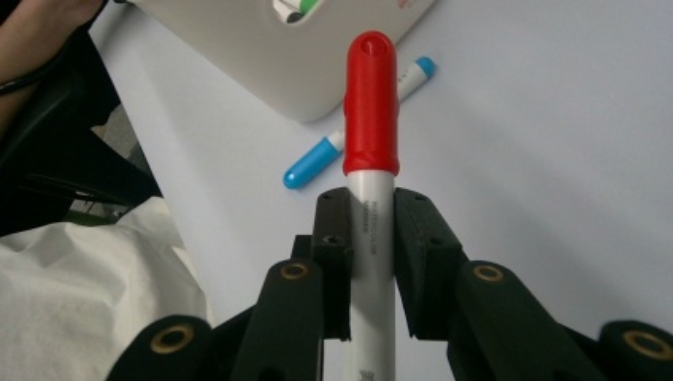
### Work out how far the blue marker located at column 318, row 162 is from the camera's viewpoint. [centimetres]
25.1 cm

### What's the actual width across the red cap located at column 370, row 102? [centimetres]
1.7 cm

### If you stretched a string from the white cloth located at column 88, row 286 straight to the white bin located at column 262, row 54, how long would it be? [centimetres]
33.0 cm

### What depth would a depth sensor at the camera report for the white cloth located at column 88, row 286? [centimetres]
36.2 cm

